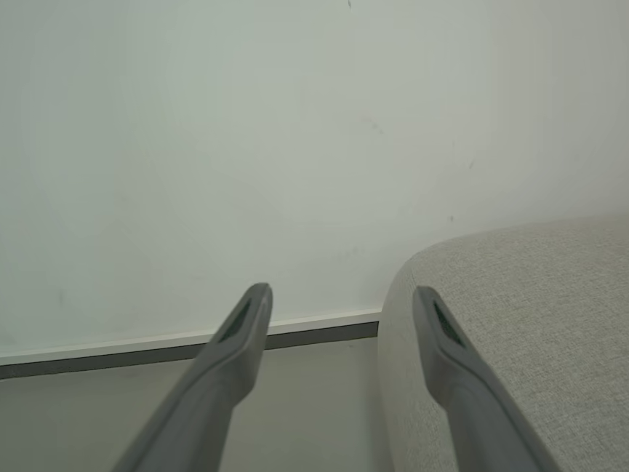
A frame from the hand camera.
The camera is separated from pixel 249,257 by 26in.
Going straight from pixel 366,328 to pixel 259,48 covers 21in.
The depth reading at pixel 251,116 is 22in.
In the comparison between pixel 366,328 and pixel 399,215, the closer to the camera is pixel 399,215.
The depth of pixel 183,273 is 27in.
